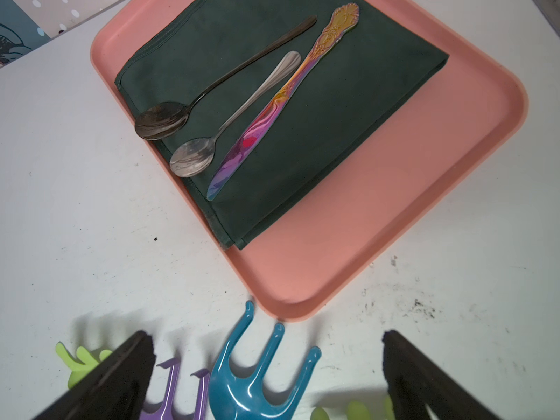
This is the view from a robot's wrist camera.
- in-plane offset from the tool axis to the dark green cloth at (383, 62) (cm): right: 10, up: 10
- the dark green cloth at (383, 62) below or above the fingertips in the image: above
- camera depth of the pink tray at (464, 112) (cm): 20
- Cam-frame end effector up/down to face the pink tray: up
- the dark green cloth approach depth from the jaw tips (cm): 18
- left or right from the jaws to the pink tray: right
